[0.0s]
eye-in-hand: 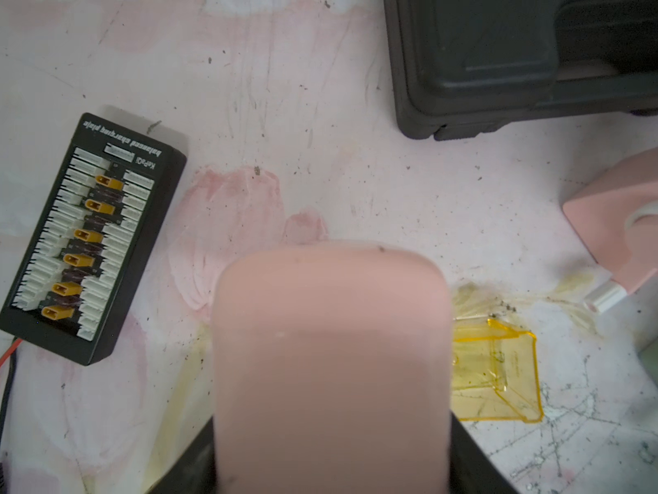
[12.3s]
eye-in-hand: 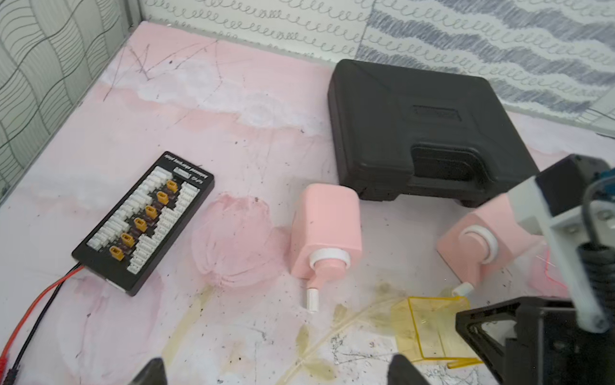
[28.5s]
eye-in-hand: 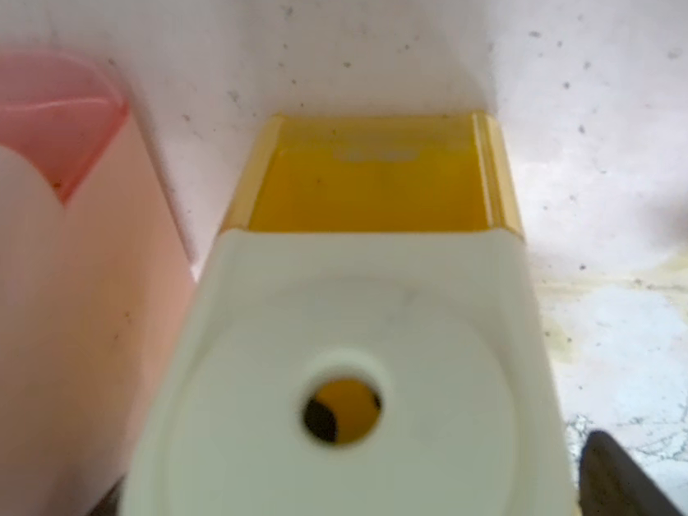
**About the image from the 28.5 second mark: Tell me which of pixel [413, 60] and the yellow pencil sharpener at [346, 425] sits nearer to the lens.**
the yellow pencil sharpener at [346, 425]

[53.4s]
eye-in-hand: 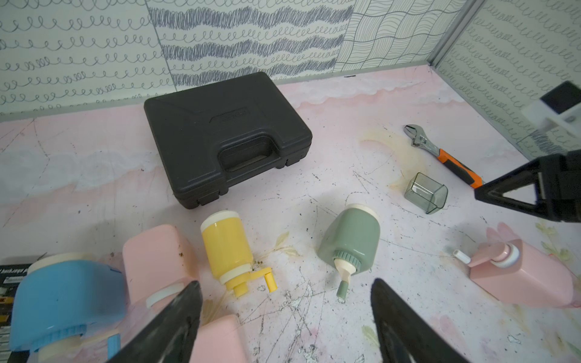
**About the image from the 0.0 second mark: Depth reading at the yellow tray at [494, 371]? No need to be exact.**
7 inches

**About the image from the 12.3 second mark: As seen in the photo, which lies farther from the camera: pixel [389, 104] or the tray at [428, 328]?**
pixel [389, 104]

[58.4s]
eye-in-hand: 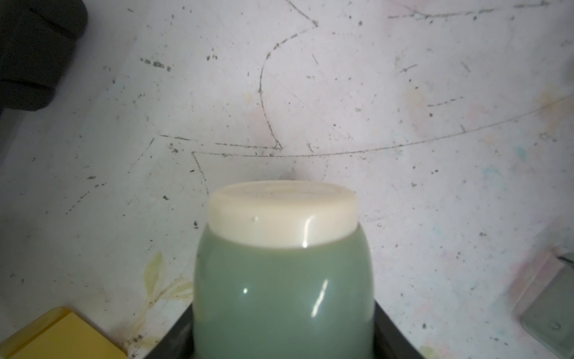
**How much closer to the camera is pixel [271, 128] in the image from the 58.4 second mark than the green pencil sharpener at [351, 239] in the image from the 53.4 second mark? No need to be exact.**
5 inches

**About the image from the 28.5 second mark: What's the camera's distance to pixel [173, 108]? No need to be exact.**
4 inches

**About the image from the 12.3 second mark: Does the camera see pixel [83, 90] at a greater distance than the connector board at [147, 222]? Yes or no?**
yes

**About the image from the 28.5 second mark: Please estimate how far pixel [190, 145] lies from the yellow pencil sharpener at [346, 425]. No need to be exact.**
3 inches

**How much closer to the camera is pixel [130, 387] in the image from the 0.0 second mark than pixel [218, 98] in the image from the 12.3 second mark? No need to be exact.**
10 inches

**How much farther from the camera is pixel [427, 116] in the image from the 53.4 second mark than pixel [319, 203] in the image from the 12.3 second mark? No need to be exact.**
9 inches

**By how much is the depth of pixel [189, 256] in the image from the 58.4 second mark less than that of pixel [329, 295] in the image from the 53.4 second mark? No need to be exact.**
6 inches

